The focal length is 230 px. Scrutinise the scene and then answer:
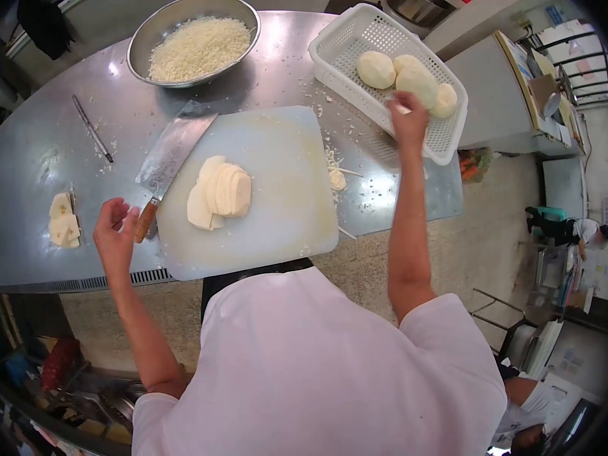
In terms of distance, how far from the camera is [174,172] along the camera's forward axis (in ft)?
1.397

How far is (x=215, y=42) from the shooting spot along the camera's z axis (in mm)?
361

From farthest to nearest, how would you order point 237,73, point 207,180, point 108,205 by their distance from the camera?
point 237,73 → point 207,180 → point 108,205

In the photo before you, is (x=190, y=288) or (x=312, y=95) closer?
(x=312, y=95)

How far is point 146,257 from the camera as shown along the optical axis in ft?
1.489

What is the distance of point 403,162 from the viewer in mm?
366

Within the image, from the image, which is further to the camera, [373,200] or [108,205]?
[373,200]

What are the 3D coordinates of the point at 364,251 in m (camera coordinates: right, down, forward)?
(0.428, 0.163, 1.609)

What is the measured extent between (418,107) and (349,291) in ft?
4.816

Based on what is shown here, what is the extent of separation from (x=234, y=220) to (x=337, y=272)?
1.230 metres

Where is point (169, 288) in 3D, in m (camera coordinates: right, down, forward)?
(-0.876, 0.399, 1.302)

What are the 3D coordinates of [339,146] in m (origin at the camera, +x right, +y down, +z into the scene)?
(0.088, -0.200, 0.545)

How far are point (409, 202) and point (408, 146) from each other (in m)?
0.093

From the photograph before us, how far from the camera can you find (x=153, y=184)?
41.4 cm

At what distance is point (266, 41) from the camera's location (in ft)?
1.564

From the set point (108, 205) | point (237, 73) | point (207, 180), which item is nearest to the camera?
point (108, 205)

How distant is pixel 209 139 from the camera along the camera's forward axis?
0.445 meters

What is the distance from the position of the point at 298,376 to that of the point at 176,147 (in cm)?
47.1

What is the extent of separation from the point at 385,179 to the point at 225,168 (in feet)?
1.305

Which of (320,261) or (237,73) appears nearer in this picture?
(237,73)

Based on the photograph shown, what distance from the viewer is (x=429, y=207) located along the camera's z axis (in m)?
0.619

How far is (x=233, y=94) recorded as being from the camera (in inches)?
18.63

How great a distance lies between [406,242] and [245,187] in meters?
0.318
